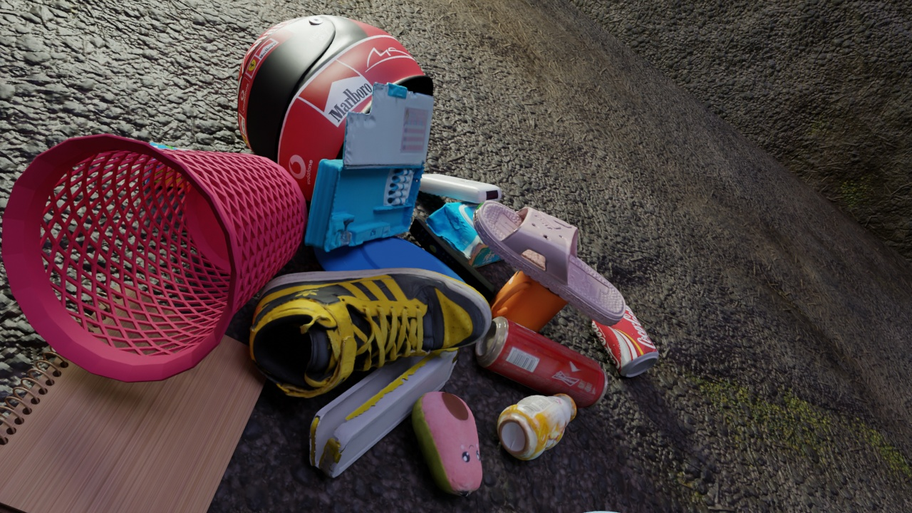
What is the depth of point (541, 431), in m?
0.725
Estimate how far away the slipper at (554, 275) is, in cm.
84.0
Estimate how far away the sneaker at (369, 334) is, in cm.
62.5
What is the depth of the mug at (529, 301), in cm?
87.5
